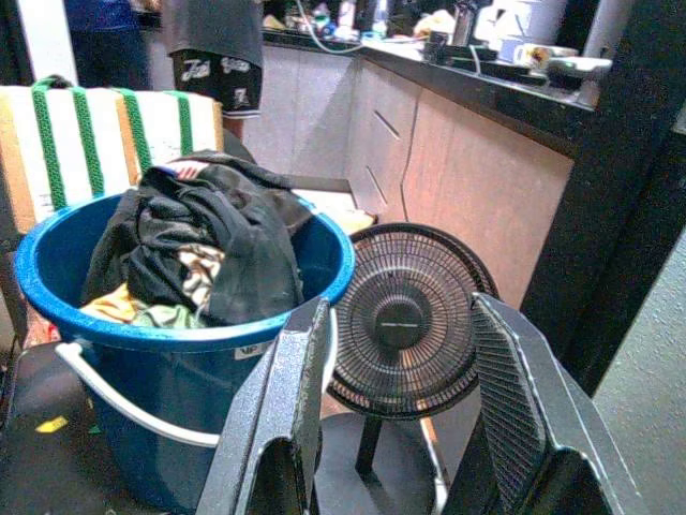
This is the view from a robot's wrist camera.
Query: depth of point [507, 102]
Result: 28.2in.
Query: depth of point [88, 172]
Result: 20.6in.
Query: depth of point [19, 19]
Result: 36.0in.
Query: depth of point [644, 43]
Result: 14.6in.
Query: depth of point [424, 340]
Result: 28.4in.
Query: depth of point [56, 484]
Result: 19.6in.
